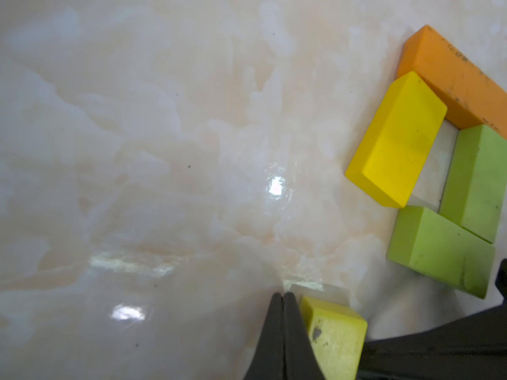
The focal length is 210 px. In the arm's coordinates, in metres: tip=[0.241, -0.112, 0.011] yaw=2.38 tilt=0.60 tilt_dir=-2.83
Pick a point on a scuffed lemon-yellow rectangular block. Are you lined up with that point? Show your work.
Scuffed lemon-yellow rectangular block: pixel (333, 335)
Where the gripper would land if it went straight down: (282, 302)
Gap right in the picture ≈ 0.016 m
Gap up in the picture ≈ -0.007 m
Picture right, in the arm's axes = (cos(yaw), sin(yaw)) = (cos(2.38), sin(2.38)) = (-0.724, 0.690)
Picture up, in the arm's axes = (-sin(yaw), cos(yaw)) = (-0.690, -0.724)
Move = gap right · picture right + gap up · picture up = 0.016 · (-0.724, 0.690) + (-0.007) · (-0.690, -0.724) = (-0.007, 0.016) m
New position = tip + move = (0.241, -0.112) + (-0.007, 0.016) = (0.234, -0.096) m
Length of the move = √((-0.007)² + 0.016²) = 0.017 m
Lined up (within 0.02 m)? 0.017 < 0.02, so yes
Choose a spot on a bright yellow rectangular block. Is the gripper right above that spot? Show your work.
Bright yellow rectangular block: pixel (394, 141)
Where the gripper would land if it went straight down: (282, 302)
Gap right in the picture ≈ 0.053 m
Gap up in the picture ≈ 0.071 m
Picture right, in the arm's axes = (cos(yaw), sin(yaw)) = (cos(2.38), sin(2.38)) = (-0.724, 0.690)
Picture up, in the arm's axes = (-sin(yaw), cos(yaw)) = (-0.690, -0.724)
Move = gap right · picture right + gap up · picture up = 0.053 · (-0.724, 0.690) + 0.071 · (-0.690, -0.724) = (-0.087, -0.015) m
New position = tip + move = (0.241, -0.112) + (-0.087, -0.015) = (0.154, -0.127) m
Length of the move = √((-0.087)² + (-0.015)²) = 0.088 m
Lined up (within 0.02 m)? 0.088 ≥ 0.02, so no
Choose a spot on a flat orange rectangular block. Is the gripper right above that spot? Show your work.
Flat orange rectangular block: pixel (459, 82)
Where the gripper would land if it went straight down: (282, 302)
Gap right in the picture ≈ 0.100 m
Gap up in the picture ≈ 0.105 m
Picture right, in the arm's axes = (cos(yaw), sin(yaw)) = (cos(2.38), sin(2.38)) = (-0.724, 0.690)
Picture up, in the arm's axes = (-sin(yaw), cos(yaw)) = (-0.690, -0.724)
Move = gap right · picture right + gap up · picture up = 0.100 · (-0.724, 0.690) + 0.105 · (-0.690, -0.724) = (-0.145, -0.007) m
New position = tip + move = (0.241, -0.112) + (-0.145, -0.007) = (0.096, -0.119) m
Length of the move = √((-0.145)² + (-0.007)²) = 0.145 m
Lined up (within 0.02 m)? 0.145 ≥ 0.02, so no
